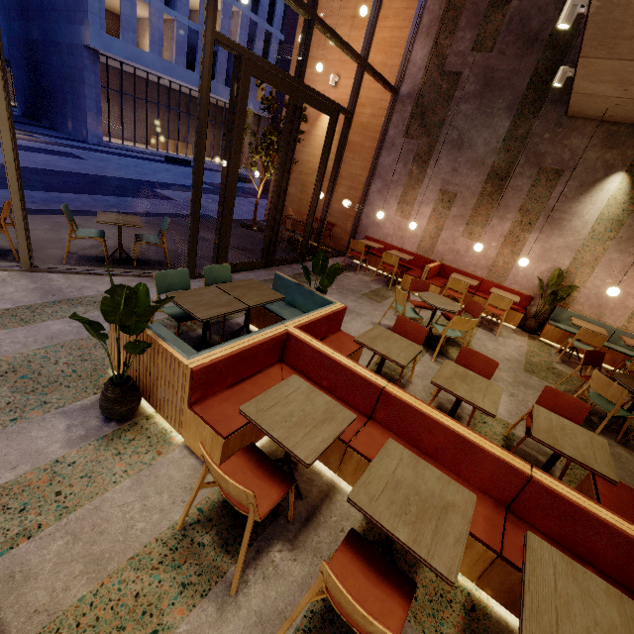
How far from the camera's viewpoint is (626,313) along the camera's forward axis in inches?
277

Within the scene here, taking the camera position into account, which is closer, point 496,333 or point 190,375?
point 190,375

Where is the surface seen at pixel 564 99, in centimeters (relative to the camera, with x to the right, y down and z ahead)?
(532, -468, 682)

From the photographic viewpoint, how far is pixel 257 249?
28.0 feet

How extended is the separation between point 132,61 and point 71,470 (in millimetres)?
30844

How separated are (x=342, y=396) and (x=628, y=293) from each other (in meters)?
7.75

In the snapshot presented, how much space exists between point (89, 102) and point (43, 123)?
8626 millimetres

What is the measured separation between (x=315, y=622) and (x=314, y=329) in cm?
252

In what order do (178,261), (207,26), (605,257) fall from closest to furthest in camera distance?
(207,26)
(178,261)
(605,257)

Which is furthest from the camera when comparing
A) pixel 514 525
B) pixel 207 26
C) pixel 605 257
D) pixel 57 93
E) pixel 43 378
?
pixel 57 93

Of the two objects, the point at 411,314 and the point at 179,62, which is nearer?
the point at 411,314

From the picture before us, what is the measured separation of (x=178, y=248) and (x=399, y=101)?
7.06m

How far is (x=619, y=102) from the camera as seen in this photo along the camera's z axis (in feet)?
18.2

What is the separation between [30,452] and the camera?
7.78 ft

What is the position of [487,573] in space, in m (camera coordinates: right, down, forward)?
(1.18, 1.77, 2.19)

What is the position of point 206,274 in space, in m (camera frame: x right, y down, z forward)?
(-1.47, -0.56, 4.21)

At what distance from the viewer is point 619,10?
11.1 ft

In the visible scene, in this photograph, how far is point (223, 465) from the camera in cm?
215

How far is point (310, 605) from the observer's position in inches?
77.3

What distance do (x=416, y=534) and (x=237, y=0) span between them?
129ft

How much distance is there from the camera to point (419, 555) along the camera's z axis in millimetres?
1632

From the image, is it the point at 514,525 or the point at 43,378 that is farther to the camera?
the point at 43,378

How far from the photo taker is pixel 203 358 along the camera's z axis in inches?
101
